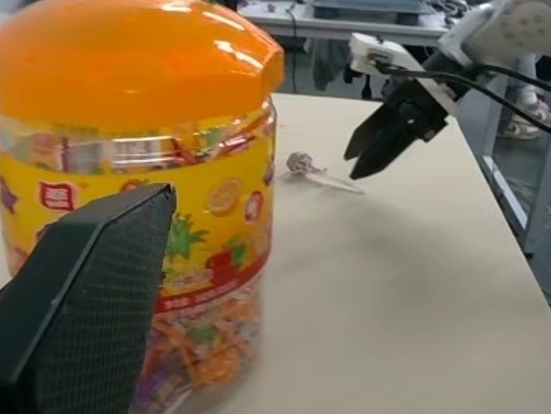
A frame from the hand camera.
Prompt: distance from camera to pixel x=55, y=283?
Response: 6.8 centimetres

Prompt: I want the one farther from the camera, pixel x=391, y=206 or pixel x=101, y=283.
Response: pixel x=391, y=206

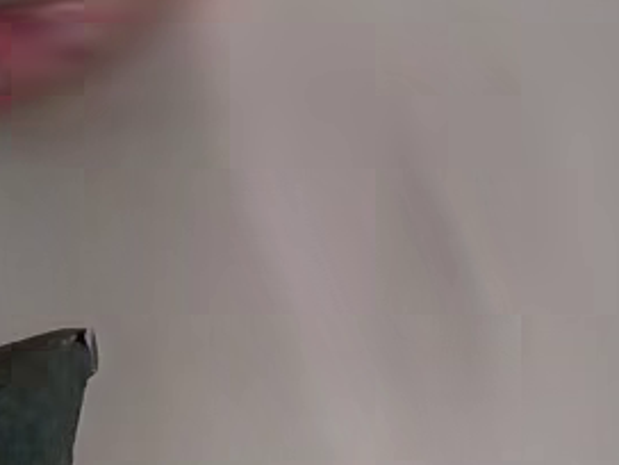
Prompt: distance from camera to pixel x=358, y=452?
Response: 17.5 centimetres

